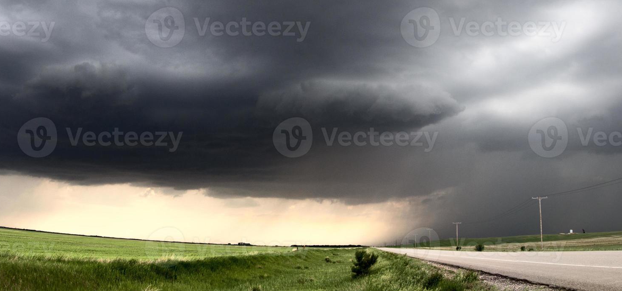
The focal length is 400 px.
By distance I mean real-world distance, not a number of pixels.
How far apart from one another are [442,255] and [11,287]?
105 ft

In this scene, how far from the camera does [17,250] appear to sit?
2192 centimetres

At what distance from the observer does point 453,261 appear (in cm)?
2392

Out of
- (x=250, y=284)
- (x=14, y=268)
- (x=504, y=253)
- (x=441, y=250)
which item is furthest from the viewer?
(x=441, y=250)

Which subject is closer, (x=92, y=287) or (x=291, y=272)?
(x=92, y=287)

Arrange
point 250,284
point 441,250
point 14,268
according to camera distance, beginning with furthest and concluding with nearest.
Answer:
point 441,250
point 250,284
point 14,268

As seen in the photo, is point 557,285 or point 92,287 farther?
point 92,287

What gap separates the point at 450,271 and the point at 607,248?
3758 centimetres

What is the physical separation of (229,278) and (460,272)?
462 inches

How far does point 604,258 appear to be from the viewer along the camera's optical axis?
61.4ft

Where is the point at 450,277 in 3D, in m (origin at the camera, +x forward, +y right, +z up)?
(13.17, 4.36, -4.15)

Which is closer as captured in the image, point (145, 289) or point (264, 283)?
point (145, 289)

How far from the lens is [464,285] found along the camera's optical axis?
9.86 metres

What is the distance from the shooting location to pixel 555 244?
81.5 m

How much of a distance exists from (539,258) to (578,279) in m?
12.5

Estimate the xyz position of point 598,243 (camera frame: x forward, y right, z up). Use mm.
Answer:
(76245, 51571, -17513)

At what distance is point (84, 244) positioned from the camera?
4648cm

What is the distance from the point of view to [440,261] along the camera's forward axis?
23.8m

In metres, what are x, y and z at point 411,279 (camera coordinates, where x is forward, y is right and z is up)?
(12.41, 2.98, -3.99)

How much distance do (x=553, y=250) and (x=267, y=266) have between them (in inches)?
1011

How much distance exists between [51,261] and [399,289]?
11.8 metres

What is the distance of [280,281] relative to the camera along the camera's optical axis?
19357mm

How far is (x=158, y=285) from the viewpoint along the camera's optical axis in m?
14.6
